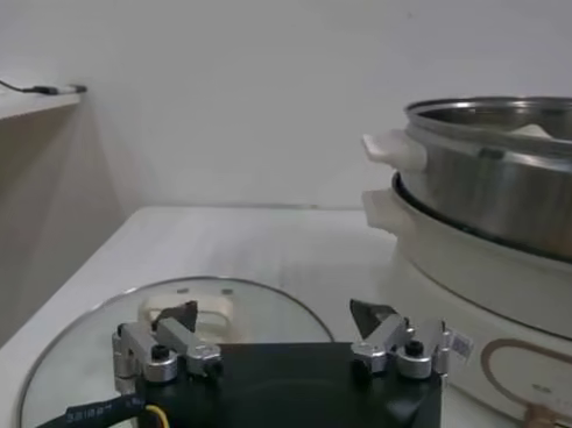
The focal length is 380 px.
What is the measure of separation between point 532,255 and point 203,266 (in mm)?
379

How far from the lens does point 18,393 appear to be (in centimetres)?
30.9

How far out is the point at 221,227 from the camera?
634 millimetres

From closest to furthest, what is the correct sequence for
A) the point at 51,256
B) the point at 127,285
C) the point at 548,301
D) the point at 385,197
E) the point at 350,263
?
1. the point at 548,301
2. the point at 385,197
3. the point at 127,285
4. the point at 350,263
5. the point at 51,256

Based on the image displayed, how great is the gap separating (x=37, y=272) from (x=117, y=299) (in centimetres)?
48.8

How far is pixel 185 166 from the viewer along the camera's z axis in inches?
27.47

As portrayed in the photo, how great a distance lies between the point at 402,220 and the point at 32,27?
671mm

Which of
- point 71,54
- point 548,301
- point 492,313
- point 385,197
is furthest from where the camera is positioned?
point 71,54

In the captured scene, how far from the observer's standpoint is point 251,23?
606 mm

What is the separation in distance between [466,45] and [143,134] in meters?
0.552

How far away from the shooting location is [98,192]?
71.8cm

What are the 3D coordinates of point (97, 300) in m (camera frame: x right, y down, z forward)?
(-0.225, 0.103, 0.436)

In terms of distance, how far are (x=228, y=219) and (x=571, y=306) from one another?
19.70 inches

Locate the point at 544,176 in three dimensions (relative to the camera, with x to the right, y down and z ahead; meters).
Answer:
(0.153, -0.022, 0.240)

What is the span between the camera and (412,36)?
24.06 inches

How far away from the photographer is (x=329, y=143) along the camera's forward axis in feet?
2.227

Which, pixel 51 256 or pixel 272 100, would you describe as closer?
pixel 272 100

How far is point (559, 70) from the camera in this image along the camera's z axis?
0.625 m

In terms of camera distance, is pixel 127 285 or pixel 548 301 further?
pixel 127 285

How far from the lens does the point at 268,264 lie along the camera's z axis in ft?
1.734

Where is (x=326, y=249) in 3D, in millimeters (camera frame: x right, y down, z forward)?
(59, 53, 575)

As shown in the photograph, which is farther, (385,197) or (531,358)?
(385,197)

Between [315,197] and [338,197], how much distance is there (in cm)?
4.2
